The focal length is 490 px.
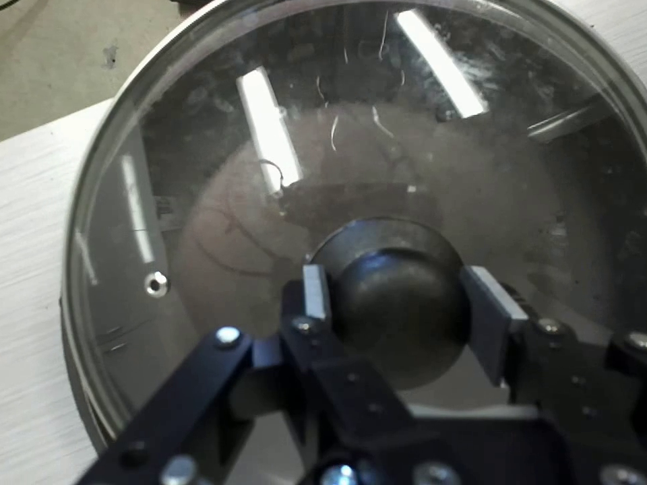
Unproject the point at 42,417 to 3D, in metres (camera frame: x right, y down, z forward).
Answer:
(-0.167, 0.105, 0.287)

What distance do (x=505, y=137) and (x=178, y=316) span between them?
0.458 feet

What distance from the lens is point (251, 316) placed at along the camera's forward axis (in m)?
0.184

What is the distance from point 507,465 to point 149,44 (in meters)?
1.197

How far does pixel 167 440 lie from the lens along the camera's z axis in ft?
0.280

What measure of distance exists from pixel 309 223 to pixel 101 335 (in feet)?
0.303

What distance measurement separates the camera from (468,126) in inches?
7.28

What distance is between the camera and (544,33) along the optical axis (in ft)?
0.616

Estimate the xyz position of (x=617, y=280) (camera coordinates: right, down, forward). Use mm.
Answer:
(114, 15, 197)

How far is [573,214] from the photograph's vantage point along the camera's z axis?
194mm

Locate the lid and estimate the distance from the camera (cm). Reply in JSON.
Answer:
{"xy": [368, 155], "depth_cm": 18.3}

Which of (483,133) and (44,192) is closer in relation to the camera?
(483,133)

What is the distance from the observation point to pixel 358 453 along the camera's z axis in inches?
3.23

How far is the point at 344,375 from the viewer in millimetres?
99

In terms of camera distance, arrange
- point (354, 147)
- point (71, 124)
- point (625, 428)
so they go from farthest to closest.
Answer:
point (71, 124) → point (354, 147) → point (625, 428)

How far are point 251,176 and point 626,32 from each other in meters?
0.259

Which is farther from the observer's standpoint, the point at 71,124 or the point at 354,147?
the point at 71,124

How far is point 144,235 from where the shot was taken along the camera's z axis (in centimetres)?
18.3
